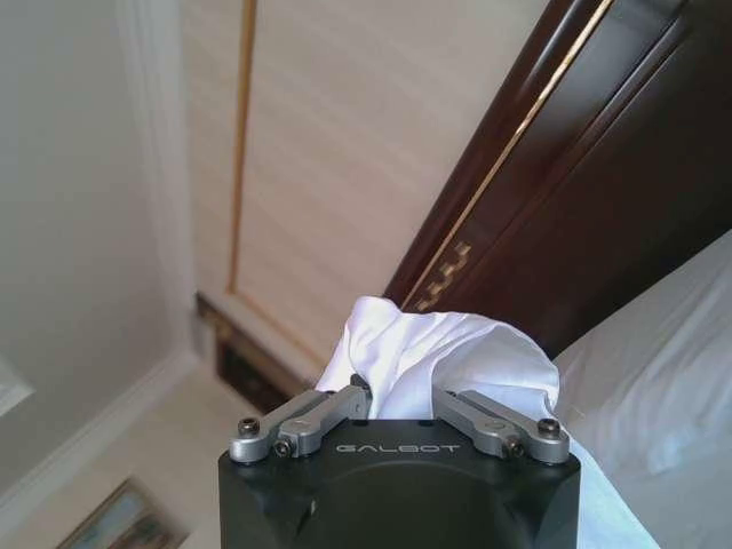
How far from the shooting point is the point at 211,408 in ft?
10.62

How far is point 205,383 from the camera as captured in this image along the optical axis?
3.29 meters
